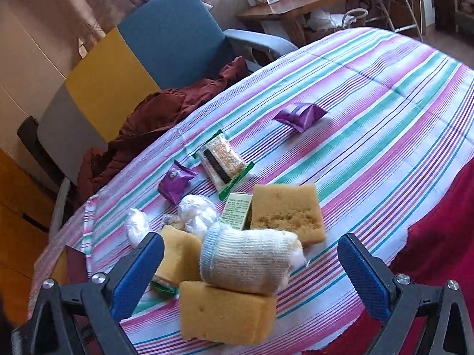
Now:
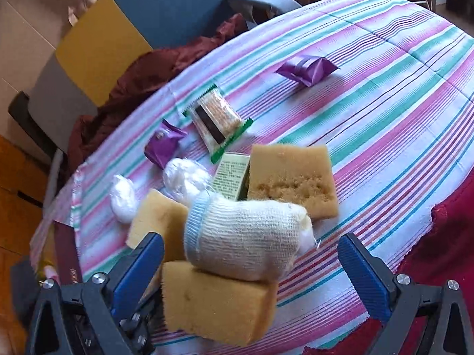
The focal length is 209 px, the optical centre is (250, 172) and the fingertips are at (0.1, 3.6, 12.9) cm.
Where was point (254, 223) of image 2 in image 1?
[256, 246]
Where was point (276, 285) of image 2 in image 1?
[274, 297]
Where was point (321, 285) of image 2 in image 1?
[313, 299]
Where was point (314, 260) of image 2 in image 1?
[307, 278]
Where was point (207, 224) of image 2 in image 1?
[219, 247]
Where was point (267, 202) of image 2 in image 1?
[266, 230]
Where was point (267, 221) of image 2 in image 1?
[266, 244]
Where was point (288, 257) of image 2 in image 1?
[282, 271]
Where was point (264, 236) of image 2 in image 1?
[264, 255]
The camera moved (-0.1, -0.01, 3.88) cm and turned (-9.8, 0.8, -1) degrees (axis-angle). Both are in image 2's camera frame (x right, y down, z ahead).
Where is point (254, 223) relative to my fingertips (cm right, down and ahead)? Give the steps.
Match in image 1: (256, 246)
Lens distortion: too large to triangulate
Depth by eye ≈ 11.5 cm
Right of the camera = (x - centre x) * depth / focal length = (254 - 250) * 11.5 / 209 = 0.2 cm
Down from the camera = (y - centre y) * depth / focal length = (223 - 172) * 11.5 / 209 = 2.8 cm
From the fingertips = (right, down, depth) - fingertips = (0.2, 2.8, 11.5) - (0.1, 3.6, 12.9) = (0.1, -0.8, -1.4) cm
Would closing now pinch that exact spot? maybe
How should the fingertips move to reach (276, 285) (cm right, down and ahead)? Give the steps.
Match in image 1: (274, 297)
Lens distortion: too large to triangulate
Depth by eye ≈ 12.8 cm
Right of the camera ≈ 1.8 cm
Down from the camera ≈ 7.8 cm
From the fingertips = (right, down, depth) - fingertips = (1.8, 7.8, 12.8) - (0.1, 3.6, 12.9) = (1.7, 4.2, -0.1) cm
Would closing now pinch that exact spot? no
